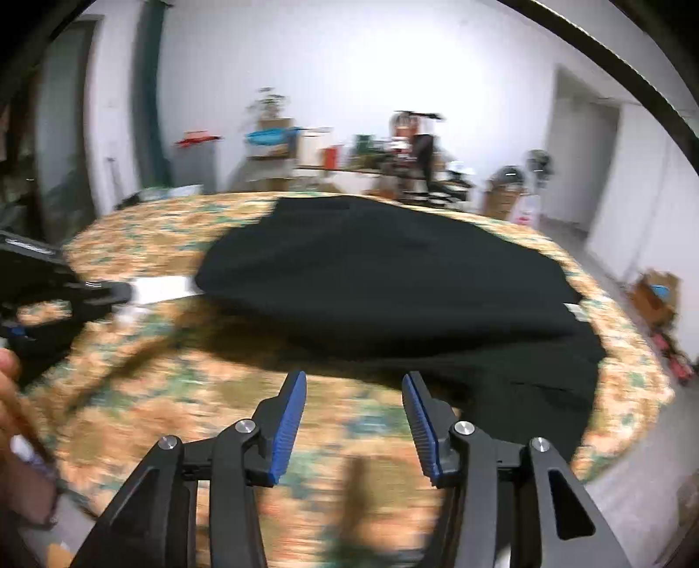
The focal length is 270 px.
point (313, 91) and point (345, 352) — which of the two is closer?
point (345, 352)

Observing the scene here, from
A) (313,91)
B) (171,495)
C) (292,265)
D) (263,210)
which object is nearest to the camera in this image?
(171,495)

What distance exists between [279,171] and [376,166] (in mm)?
849

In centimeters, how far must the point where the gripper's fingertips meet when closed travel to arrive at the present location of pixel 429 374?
7.3

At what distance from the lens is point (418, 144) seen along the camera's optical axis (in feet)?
5.312

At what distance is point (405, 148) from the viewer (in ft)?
5.568

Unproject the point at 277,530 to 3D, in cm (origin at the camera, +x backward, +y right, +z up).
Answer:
(-9.6, -3.7, -11.3)

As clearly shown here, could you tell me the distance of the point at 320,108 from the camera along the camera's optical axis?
2018 mm

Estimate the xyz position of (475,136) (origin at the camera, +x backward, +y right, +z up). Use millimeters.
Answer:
(-2101, 1266, 1724)

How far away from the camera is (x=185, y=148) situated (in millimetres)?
2068

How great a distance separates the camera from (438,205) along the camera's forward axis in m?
1.997

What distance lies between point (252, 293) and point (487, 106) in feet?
9.888

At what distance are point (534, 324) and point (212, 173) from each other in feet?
9.847

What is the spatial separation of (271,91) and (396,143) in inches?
55.71

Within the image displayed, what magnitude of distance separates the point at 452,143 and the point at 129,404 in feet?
9.492

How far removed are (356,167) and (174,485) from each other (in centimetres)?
246.6

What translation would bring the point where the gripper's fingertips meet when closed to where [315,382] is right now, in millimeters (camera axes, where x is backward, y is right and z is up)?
(-42, -25, -14)

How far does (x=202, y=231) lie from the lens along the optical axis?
32.8 centimetres

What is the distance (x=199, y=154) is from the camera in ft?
6.999

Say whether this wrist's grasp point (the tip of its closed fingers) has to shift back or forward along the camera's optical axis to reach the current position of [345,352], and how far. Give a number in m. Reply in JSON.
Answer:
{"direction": "forward", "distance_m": 0.058}

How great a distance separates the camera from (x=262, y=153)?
192.2 centimetres

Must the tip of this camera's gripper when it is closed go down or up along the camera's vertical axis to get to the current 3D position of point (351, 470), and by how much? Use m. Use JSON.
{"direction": "down", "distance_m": 0.053}

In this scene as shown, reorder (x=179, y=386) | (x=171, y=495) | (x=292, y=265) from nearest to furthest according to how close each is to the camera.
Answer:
(x=171, y=495) → (x=179, y=386) → (x=292, y=265)

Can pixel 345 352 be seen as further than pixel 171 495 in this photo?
Yes

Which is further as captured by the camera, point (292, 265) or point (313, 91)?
point (313, 91)

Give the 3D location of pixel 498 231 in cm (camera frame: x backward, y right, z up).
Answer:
(-46.2, 29.3, 14.9)

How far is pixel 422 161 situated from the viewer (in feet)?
5.643
